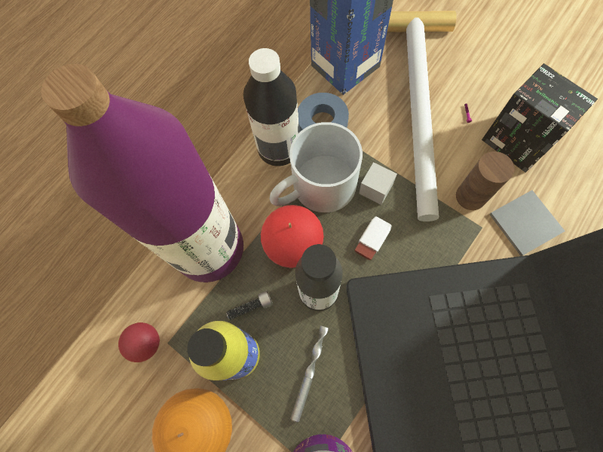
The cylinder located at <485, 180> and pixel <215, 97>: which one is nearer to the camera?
the cylinder located at <485, 180>

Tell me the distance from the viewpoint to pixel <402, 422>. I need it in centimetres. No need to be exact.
44 centimetres

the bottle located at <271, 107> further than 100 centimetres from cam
nope

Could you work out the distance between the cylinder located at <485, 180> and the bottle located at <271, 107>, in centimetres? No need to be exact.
24 centimetres

